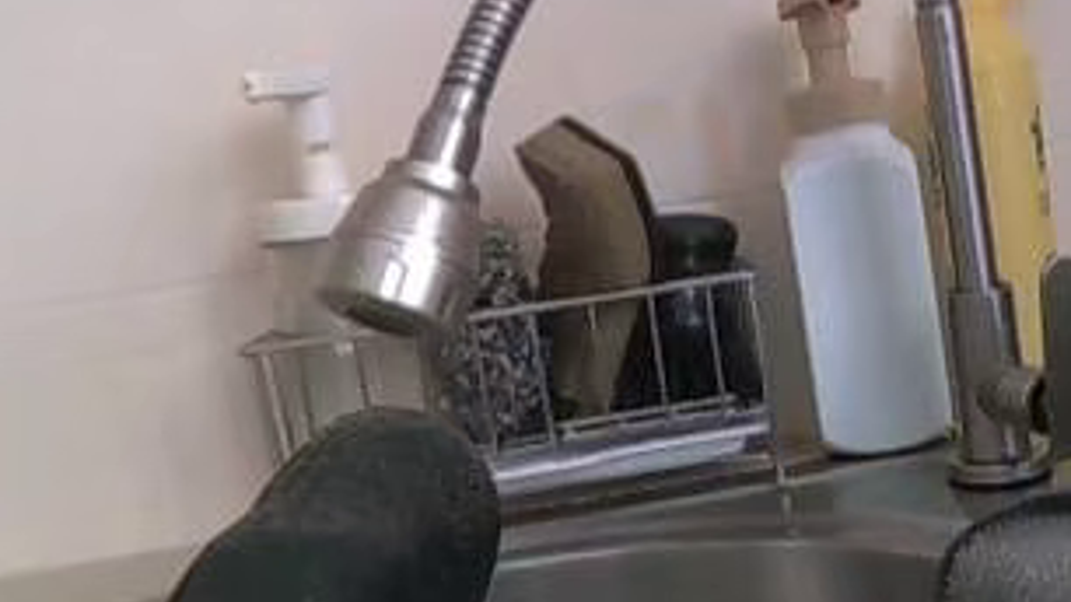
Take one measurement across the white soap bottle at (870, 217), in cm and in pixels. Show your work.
Physical size ≈ 5.2 cm
Endpoints: (789, 229), (920, 210)
Apparent size = √((920 - 789)² + (229 - 210)²) = 132 px
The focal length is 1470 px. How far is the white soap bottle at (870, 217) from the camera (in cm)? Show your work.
Depth = focal length × physical size / apparent size = 1470 × 5.2 / 132 = 57.9 cm
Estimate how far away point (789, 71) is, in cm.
61.6
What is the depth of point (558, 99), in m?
0.607
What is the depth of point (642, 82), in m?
0.612
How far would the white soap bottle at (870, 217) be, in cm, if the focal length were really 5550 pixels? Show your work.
Depth = focal length × physical size / apparent size = 5550 × 5.2 / 132 = 218.6 cm
